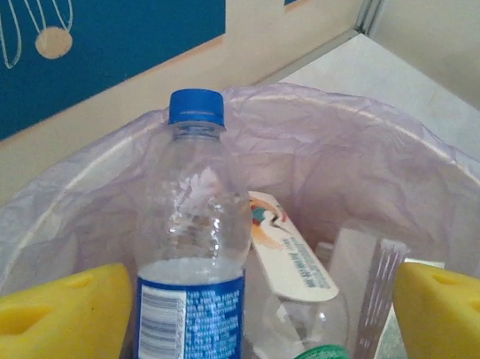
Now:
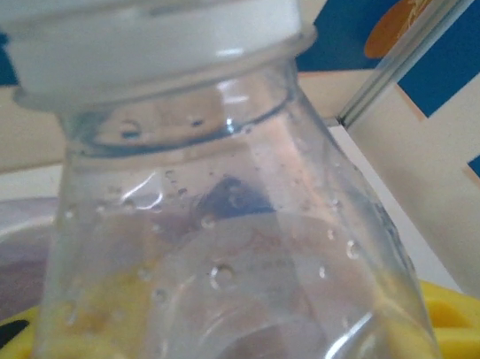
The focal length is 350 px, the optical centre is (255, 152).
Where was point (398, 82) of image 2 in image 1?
out of view
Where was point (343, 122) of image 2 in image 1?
[362, 29]
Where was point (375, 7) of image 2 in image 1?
out of view
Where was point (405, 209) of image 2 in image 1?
[451, 89]
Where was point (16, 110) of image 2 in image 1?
[81, 125]
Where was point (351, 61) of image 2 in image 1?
out of view
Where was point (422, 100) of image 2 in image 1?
out of view
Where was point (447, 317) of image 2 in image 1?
on the gripper
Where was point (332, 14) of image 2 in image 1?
out of view
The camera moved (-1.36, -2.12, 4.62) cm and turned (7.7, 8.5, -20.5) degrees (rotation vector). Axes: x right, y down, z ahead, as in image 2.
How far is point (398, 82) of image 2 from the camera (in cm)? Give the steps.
Same point in image 1: out of view, so can't triangulate
Estimated depth ≈ 71.7 cm
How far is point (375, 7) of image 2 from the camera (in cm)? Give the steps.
Same point in image 1: out of view, so can't triangulate
Estimated depth ≈ 53.8 cm
